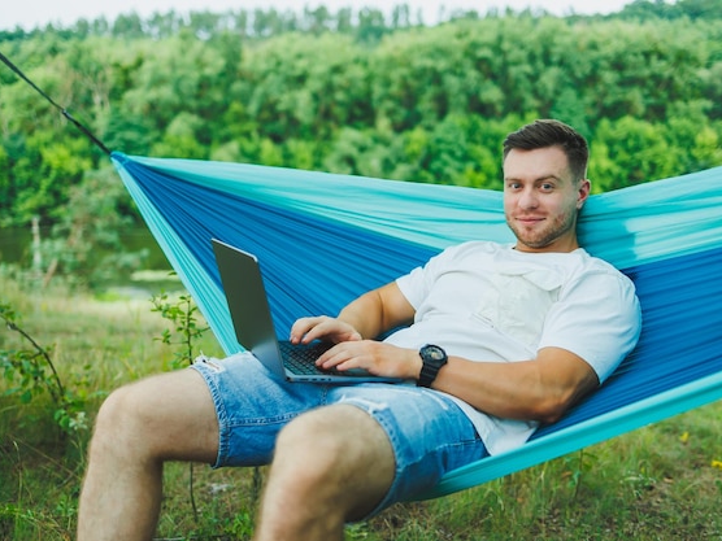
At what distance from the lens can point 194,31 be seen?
1615cm

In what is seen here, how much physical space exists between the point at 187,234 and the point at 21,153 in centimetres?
1357

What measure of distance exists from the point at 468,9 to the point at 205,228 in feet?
46.8

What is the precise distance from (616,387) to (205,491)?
1.25 m

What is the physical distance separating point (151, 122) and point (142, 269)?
486 centimetres

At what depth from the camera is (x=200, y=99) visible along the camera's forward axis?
15.5m

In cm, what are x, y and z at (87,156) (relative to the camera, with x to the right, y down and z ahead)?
(-498, -208, 1422)

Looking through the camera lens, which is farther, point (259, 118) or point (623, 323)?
point (259, 118)

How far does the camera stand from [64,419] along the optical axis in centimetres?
214

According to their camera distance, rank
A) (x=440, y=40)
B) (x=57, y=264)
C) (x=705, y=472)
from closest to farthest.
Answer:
1. (x=705, y=472)
2. (x=57, y=264)
3. (x=440, y=40)

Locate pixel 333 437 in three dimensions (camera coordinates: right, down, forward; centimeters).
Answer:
(-4, 24, 110)

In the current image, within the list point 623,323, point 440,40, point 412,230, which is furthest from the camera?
point 440,40

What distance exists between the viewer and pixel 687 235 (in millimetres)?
1718

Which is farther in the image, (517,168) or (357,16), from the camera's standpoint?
(357,16)

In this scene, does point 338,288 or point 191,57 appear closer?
point 338,288

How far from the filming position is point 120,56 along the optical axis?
15.7 meters

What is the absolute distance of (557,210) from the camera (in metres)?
1.63

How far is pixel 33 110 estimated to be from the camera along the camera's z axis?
14.3m

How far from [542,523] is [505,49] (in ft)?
44.5

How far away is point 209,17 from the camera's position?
1617cm

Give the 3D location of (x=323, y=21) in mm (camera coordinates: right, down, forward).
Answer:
(-753, -5073, 15897)

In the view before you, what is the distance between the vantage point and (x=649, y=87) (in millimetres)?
13798

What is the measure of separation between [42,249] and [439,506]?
9.32 m
